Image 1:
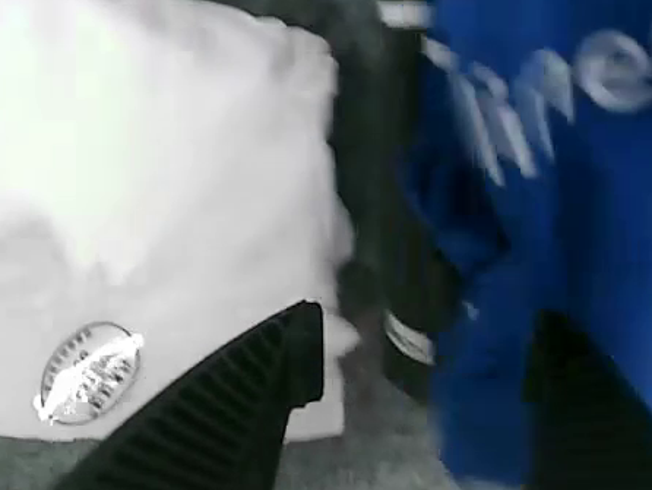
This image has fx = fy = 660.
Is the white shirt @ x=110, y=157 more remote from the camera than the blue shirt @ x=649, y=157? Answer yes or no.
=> Yes.
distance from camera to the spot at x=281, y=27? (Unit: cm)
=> 15.1 cm.
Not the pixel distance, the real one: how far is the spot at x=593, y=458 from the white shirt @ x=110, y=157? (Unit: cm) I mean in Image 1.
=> 11.9 cm.
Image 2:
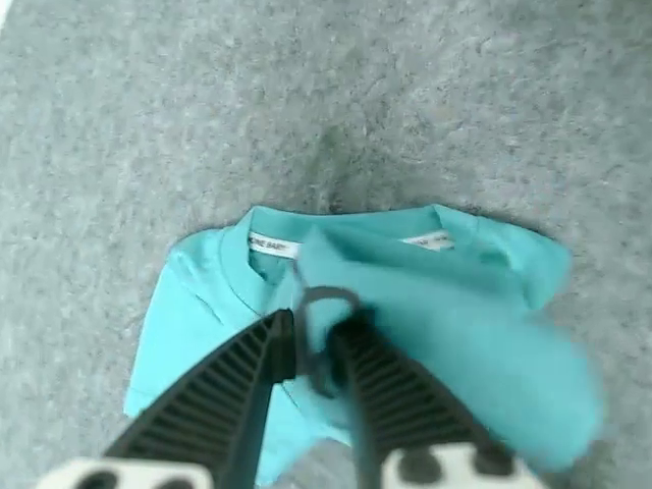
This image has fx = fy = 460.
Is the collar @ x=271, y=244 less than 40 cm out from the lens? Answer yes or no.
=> Yes.
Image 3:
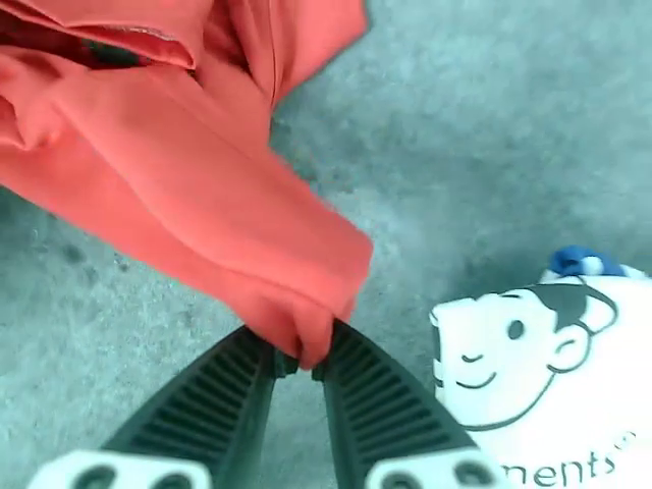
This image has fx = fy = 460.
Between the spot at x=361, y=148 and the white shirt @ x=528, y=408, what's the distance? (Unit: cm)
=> 16.6 cm.
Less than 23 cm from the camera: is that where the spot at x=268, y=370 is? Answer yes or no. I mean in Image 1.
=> Yes.
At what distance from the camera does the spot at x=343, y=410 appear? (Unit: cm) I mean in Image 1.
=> 19.7 cm.
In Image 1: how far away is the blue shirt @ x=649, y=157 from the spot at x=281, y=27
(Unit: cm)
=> 8.5 cm.
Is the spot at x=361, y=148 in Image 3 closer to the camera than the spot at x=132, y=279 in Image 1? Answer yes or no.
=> No.
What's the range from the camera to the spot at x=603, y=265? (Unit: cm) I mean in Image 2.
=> 22.0 cm.
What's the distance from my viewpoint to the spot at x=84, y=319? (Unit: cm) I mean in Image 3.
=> 26.5 cm.
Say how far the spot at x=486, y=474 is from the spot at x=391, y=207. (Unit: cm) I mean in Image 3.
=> 21.3 cm.
